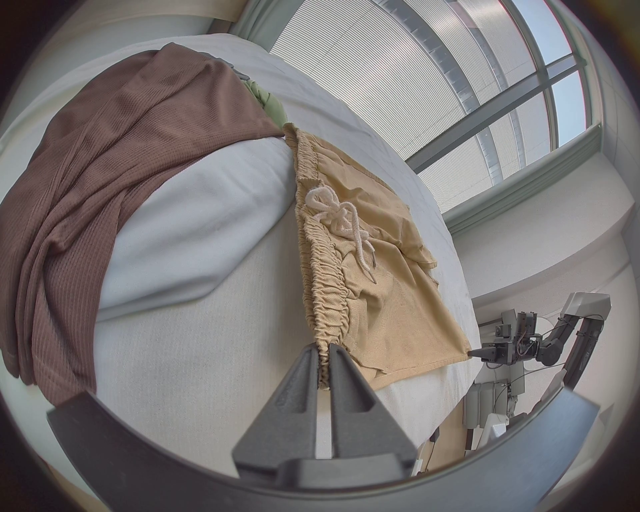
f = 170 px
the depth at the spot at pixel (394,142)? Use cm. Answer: Maybe 114.2 cm.
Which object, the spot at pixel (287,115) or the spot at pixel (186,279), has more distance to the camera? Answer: The spot at pixel (287,115), by depth.
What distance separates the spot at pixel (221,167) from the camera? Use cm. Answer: Looks like 12.8 cm.
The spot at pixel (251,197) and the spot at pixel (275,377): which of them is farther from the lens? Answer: The spot at pixel (251,197) is the farther one.
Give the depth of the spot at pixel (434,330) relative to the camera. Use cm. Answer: Maybe 29.7 cm.
